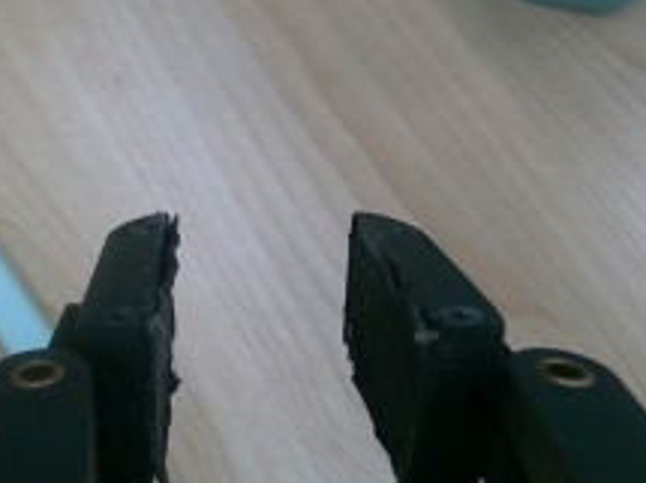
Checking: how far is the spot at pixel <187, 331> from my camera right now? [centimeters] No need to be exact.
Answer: 18
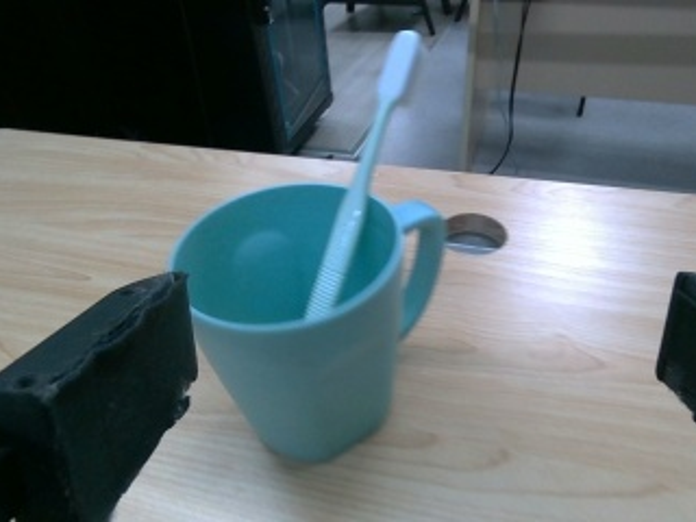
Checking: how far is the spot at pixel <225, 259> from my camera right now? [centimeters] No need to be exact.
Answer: 21
